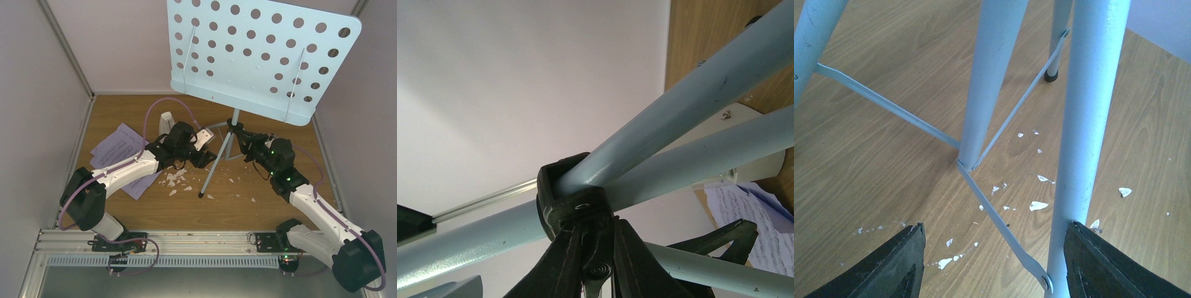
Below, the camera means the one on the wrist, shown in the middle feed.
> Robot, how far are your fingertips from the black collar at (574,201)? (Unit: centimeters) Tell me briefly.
The separation between the fingertips and the black collar at (574,201) measures 1.9 cm.
